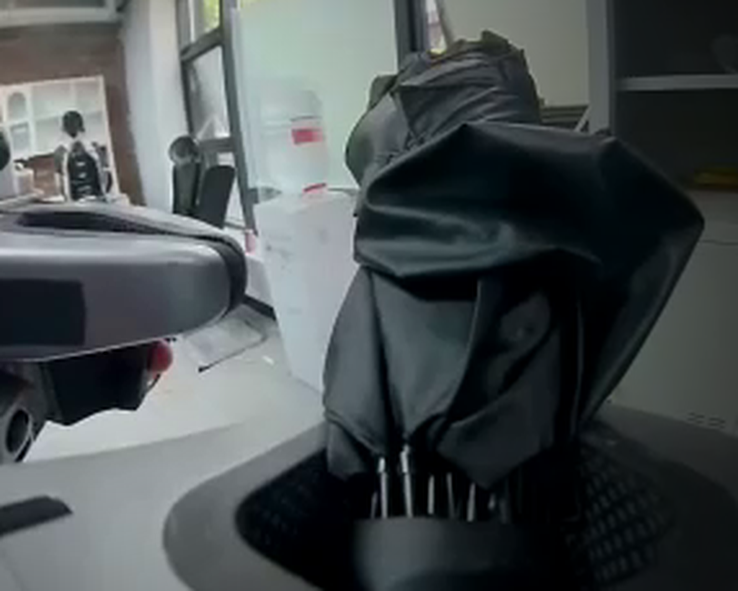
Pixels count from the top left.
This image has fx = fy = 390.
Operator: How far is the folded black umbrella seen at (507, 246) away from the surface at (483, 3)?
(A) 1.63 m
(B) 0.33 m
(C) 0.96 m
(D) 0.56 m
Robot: (A)
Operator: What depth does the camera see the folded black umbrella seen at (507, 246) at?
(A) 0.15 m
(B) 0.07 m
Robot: (B)
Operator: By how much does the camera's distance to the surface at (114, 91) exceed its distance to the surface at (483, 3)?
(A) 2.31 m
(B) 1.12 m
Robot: (A)
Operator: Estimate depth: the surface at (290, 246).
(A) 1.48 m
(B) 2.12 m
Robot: (A)
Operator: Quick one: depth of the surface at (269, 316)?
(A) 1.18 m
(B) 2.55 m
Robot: (B)
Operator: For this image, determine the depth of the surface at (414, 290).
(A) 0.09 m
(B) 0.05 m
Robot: (A)
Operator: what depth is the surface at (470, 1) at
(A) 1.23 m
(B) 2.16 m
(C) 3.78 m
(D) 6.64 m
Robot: (A)
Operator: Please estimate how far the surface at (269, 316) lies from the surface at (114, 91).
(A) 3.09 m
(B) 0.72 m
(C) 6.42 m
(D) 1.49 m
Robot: (A)
